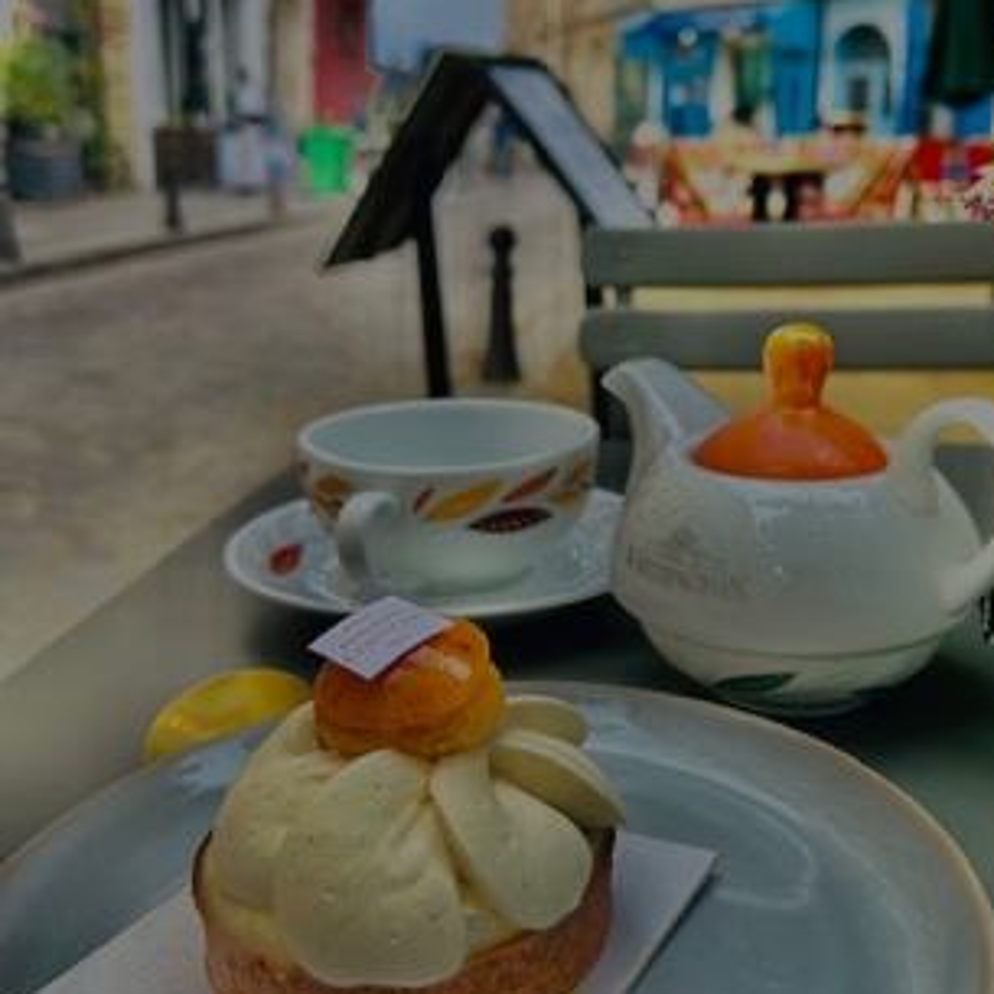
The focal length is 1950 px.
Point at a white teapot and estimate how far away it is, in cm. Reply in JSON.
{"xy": [803, 532], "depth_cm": 58.9}
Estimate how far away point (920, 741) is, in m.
0.585
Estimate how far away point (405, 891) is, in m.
0.431
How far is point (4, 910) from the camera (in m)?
0.466
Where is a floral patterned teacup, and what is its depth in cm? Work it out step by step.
Pixel: (448, 490)
Edges: (311, 500), (594, 474)
Size in the image = √((594 - 311)² + (500 - 474)²) = 284 px
Actual size ≈ 9.8 cm
Depth = focal length × actual size / size in the image = 1950 × 9.8 / 284 = 67.3 cm
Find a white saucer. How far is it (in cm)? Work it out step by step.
Pixel: (330, 591)
Edges: (226, 562), (607, 568)
Size in the image = √((607 - 226)² + (568 - 562)²) = 381 px
Actual size ≈ 13.8 cm
Depth = focal length × actual size / size in the image = 1950 × 13.8 / 381 = 70.6 cm
